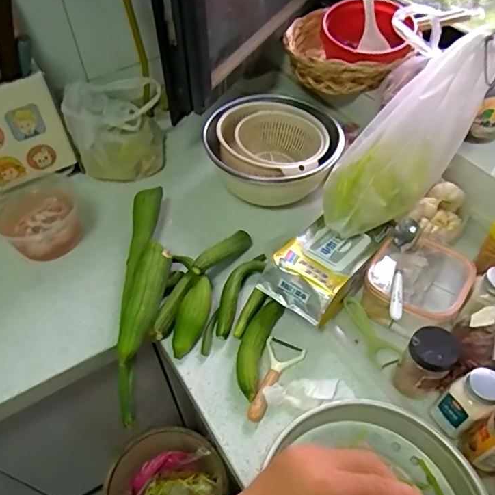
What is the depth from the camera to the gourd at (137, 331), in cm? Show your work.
Edges: (163, 247), (121, 416)
Actual span across the line of sight ≈ 27.5 cm
Apparent span = √((163 − 121)² + (416 − 247)²) = 174 px
Focal length ≈ 440 px
Depth = focal length × actual span / apparent span = 440 × 27.5 / 174 = 69.5 cm
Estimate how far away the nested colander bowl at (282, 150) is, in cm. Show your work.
Edges: (202, 143), (345, 143)
Actual span across the line of sight ≈ 28.5 cm
Apparent span = 345 − 202 = 143 px
Depth = focal length × actual span / apparent span = 440 × 28.5 / 143 = 87.7 cm
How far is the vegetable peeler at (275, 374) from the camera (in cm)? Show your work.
Edges: (288, 342), (255, 422)
Actual span across the line of sight ≈ 12.8 cm
Apparent span = √((288 − 255)² + (422 − 342)²) = 87 px
Depth = focal length × actual span / apparent span = 440 × 12.8 / 87 = 64.7 cm
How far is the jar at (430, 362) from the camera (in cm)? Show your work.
Edges: (444, 329), (407, 396)
Actual span across the line of sight ≈ 10.7 cm
Apparent span = √((444 − 407)² + (396 − 329)²) = 77 px
Depth = focal length × actual span / apparent span = 440 × 10.7 / 77 = 61.1 cm
